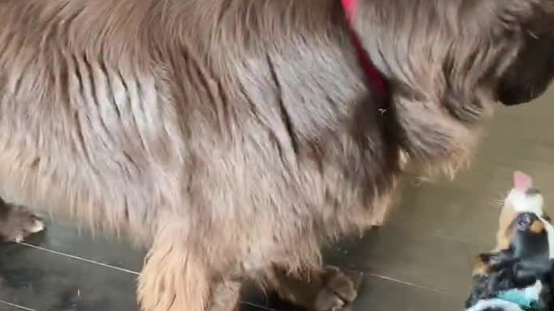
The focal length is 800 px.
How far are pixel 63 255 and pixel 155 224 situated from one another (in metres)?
0.60

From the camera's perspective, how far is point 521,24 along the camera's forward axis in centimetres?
101

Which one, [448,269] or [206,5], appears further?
[448,269]

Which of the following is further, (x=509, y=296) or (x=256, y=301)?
(x=256, y=301)

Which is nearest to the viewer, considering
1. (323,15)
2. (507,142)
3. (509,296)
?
(323,15)

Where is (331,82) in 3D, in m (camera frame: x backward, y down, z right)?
(-1.06, -0.10, 0.07)

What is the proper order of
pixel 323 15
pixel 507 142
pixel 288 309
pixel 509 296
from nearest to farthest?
pixel 323 15
pixel 509 296
pixel 288 309
pixel 507 142

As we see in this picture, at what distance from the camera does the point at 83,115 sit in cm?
114

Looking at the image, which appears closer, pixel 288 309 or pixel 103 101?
pixel 103 101

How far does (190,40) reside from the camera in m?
1.07

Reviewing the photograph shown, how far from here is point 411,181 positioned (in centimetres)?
181

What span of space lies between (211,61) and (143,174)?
209 millimetres

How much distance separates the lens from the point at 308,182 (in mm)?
1119

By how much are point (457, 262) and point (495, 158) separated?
1.10 feet

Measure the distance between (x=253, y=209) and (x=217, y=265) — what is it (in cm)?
14

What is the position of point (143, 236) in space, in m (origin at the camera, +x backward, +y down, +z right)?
(-1.27, 0.13, -0.21)

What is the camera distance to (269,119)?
42.5 inches

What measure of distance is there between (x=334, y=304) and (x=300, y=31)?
718mm

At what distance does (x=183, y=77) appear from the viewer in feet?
3.54

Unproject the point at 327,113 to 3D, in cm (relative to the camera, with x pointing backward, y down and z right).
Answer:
(-108, -6, 7)

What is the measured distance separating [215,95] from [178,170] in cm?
13

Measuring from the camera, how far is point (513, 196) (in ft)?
4.53

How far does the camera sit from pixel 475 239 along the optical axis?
5.64 feet
